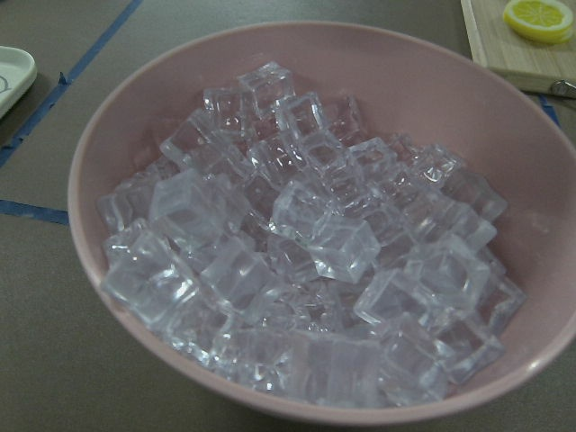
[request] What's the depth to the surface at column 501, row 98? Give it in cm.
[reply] I'd estimate 20.9 centimeters.
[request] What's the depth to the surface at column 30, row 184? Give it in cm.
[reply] I'd estimate 27.3 centimeters.
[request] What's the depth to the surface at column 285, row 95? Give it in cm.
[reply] I'd estimate 24.2 centimeters.
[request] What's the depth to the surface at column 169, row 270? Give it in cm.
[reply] I'd estimate 14.6 centimeters.
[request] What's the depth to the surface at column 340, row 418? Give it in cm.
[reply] I'd estimate 11.6 centimeters.
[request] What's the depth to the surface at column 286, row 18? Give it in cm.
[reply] I'd estimate 42.5 centimeters.
